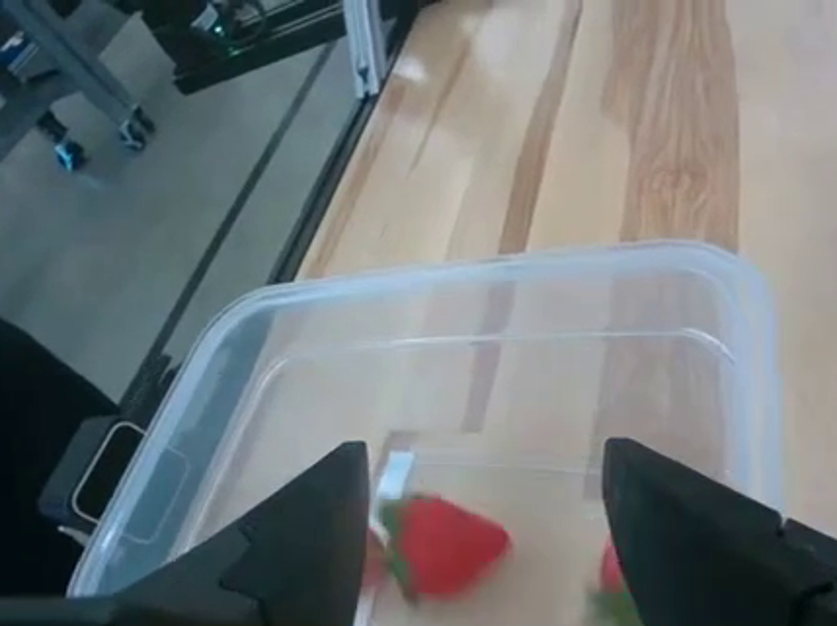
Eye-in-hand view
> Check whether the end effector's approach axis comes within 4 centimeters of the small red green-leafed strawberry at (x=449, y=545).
nope
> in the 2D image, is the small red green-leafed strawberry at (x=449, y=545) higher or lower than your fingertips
lower
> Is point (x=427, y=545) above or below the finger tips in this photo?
below
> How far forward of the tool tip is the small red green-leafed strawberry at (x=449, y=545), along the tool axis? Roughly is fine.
approximately 0.08 meters
